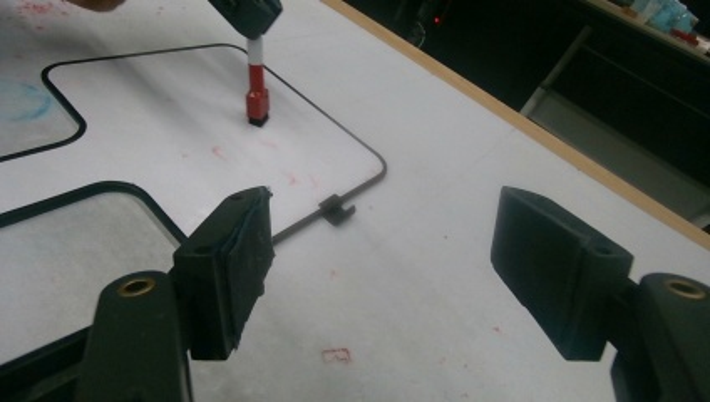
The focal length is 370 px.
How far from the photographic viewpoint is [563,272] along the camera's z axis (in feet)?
0.244

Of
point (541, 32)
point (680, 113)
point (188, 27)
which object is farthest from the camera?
point (541, 32)

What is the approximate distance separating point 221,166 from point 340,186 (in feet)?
0.256

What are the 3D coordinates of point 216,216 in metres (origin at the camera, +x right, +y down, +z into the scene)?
(-0.030, 0.004, 0.080)

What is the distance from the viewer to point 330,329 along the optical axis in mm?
181

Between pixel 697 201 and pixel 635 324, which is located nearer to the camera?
pixel 635 324

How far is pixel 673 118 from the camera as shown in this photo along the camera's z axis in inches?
50.85

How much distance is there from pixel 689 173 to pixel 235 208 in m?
1.761

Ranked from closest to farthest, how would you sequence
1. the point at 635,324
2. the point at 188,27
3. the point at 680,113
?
the point at 635,324, the point at 188,27, the point at 680,113

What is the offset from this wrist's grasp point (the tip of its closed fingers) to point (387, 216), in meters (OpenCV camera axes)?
(0.014, 0.005, 0.137)

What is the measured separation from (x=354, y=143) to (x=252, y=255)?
219 millimetres

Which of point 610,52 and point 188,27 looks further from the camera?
point 610,52

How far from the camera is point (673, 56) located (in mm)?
1207

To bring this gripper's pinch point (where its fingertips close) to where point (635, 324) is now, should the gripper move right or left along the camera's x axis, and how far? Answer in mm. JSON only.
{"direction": "right", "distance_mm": 39}

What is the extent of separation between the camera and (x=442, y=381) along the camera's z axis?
0.589 ft

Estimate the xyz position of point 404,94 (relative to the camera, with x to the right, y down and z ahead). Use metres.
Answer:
(0.053, -0.113, 0.387)

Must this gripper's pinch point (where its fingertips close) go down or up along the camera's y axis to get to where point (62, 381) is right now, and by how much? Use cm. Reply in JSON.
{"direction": "down", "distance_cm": 2.0}

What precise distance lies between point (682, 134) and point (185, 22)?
1.637 m

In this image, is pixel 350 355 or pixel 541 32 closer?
pixel 350 355

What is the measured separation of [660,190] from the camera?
1.390 metres

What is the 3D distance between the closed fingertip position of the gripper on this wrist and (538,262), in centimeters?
4.5

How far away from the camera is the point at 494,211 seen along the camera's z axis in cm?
29.2

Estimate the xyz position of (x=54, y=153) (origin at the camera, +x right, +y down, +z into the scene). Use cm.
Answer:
(-16.4, -2.6, 19.8)

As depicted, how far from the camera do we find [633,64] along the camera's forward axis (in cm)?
130.4

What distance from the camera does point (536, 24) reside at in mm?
1495

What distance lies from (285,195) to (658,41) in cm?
148.8

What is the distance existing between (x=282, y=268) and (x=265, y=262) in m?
0.105
